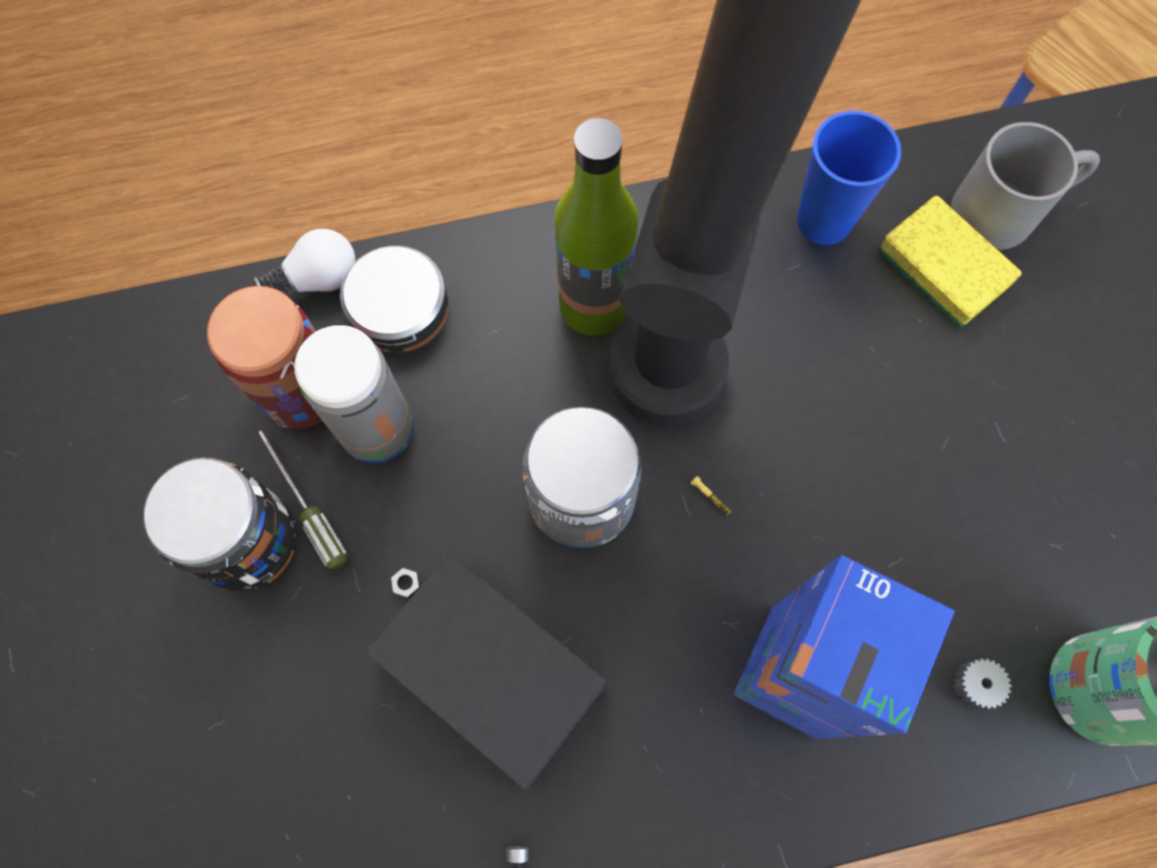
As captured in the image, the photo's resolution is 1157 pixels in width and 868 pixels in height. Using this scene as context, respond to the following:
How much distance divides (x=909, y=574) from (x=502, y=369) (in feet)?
1.187

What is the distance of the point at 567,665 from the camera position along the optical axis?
670 mm

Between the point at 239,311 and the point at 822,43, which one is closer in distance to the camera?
the point at 822,43

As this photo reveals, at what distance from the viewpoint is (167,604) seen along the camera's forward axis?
0.742 metres

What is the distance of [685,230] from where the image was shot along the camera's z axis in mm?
538

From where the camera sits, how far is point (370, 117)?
1975 millimetres

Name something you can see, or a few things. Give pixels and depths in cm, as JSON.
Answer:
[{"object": "bolt", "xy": [710, 495], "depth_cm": 76.1}, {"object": "jar", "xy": [219, 525], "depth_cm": 65.5}]

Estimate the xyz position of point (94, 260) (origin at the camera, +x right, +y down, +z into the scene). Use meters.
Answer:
(-0.938, -0.336, 1.874)

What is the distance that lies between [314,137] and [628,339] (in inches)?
55.96

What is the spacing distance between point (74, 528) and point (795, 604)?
1.824ft

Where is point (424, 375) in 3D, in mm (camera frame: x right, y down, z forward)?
(-128, -48, 801)

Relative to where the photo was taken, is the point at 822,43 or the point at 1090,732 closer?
the point at 822,43

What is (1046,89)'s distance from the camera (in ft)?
4.793

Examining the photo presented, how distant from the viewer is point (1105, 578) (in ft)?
2.445

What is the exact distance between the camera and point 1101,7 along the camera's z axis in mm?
1487

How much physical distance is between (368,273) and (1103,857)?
1483 mm

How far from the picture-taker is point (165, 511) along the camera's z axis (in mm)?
658

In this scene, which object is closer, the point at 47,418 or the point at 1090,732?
the point at 1090,732
